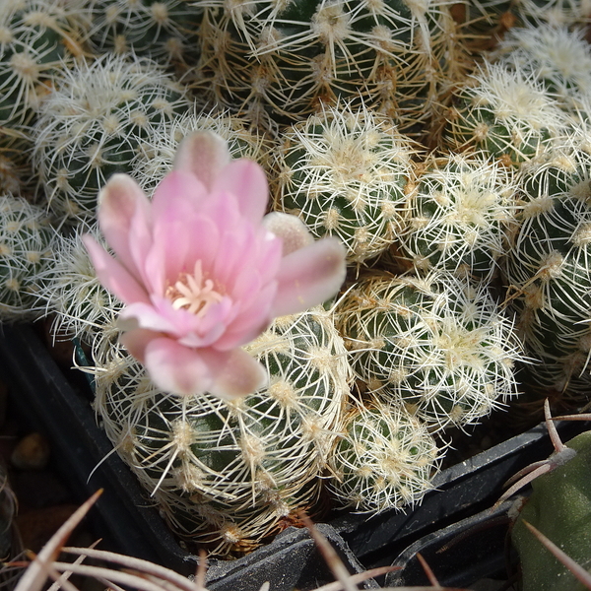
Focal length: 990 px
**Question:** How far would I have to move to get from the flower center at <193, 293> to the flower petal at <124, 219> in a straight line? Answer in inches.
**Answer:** 0.5

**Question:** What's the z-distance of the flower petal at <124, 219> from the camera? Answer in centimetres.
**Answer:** 12.3

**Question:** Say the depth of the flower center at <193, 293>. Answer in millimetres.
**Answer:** 123

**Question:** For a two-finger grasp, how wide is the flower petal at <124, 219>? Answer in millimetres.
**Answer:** 6

